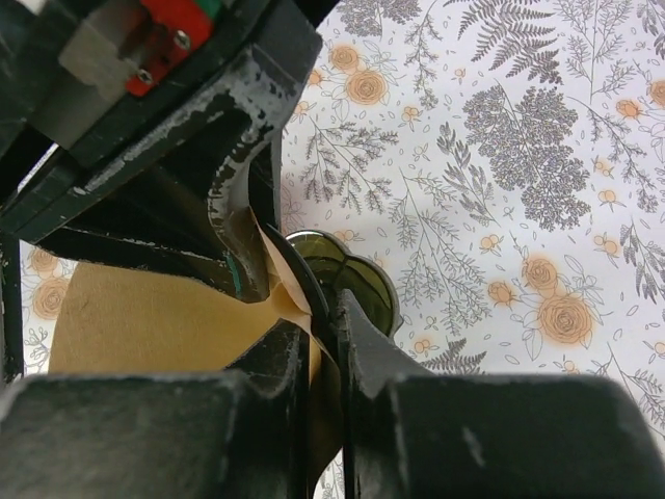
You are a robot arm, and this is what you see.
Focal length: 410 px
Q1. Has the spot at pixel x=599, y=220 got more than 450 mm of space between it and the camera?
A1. No.

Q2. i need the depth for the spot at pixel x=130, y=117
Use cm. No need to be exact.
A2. Its depth is about 6 cm.

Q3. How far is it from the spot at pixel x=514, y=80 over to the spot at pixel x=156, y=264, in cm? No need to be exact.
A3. Roughly 39 cm.

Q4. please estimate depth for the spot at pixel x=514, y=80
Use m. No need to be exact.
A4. Looks like 0.40 m.

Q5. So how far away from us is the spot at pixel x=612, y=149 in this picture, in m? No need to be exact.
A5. Somewhere near 0.37 m.

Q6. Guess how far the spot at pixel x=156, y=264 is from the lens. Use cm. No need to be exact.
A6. Roughly 13 cm.

